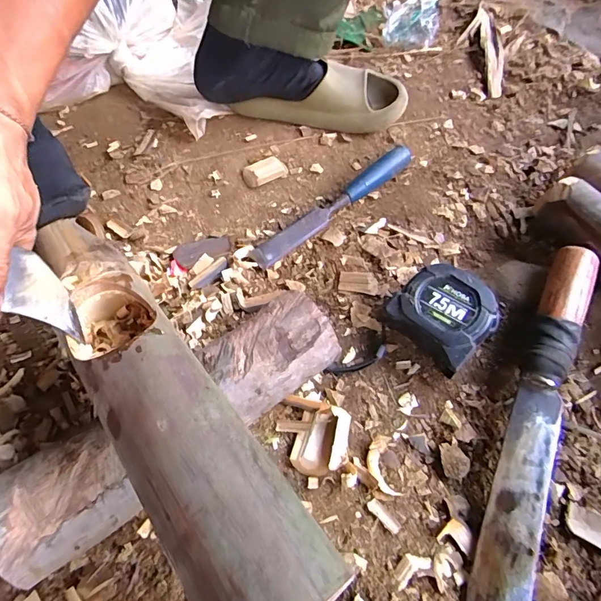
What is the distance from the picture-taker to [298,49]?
477mm

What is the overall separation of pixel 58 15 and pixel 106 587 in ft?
1.208

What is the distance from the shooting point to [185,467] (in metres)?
0.216

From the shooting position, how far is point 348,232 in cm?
45.6

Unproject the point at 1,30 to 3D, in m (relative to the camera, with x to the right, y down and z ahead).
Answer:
(-0.161, -0.146, 0.226)

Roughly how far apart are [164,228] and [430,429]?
342 millimetres

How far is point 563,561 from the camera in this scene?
1.010ft

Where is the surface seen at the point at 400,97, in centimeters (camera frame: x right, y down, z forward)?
(12.8, -25.9, 53.5)

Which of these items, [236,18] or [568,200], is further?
[236,18]

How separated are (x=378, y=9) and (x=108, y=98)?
18.87 inches

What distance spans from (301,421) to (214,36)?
0.455 metres

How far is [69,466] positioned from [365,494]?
213 millimetres

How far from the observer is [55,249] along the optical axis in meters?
0.315

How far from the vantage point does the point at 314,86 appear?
1.721 feet

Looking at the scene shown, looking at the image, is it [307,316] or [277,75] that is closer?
[307,316]

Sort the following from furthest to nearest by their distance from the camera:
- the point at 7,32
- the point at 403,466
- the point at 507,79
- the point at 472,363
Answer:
the point at 507,79 > the point at 472,363 > the point at 403,466 > the point at 7,32

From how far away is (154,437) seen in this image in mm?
229

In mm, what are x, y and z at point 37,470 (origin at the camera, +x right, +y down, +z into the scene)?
(-172, 111, 275)

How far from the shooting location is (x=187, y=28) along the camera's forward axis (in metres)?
0.628

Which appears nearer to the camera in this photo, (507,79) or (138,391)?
(138,391)

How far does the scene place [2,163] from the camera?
226mm

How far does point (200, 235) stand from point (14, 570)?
321 mm

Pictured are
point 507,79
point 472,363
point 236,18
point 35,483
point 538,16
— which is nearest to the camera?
point 35,483
